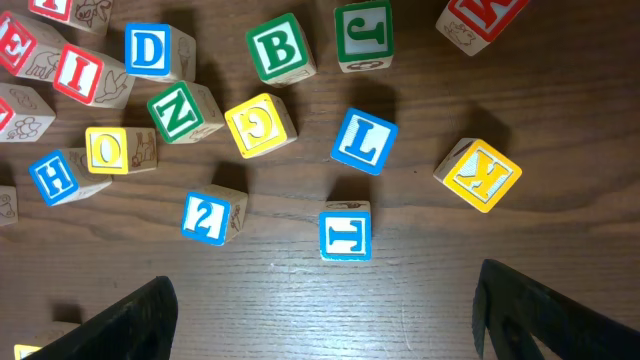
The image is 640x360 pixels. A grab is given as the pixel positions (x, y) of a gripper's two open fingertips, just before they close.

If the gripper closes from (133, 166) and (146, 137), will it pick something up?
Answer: No

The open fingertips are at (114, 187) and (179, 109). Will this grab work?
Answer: No

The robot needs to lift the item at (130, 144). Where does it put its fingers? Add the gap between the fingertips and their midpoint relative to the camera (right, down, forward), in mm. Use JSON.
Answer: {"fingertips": [[134, 118], [135, 178]], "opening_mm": 43, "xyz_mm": [-128, -21, 228]}

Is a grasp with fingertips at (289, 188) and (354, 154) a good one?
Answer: No

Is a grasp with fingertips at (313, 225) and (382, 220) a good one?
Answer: Yes

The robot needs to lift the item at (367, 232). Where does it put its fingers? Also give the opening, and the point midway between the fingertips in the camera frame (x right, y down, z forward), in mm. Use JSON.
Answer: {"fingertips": [[308, 224], [386, 225]], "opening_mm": 51, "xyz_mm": [20, 30, 211]}

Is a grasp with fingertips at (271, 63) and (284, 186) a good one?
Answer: No

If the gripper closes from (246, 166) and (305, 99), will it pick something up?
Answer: Yes

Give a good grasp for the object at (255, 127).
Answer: [[233, 143], [304, 109]]

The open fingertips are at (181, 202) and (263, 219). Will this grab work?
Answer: Yes

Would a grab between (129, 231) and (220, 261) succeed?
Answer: No

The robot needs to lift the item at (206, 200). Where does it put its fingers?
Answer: [[172, 202], [272, 219]]

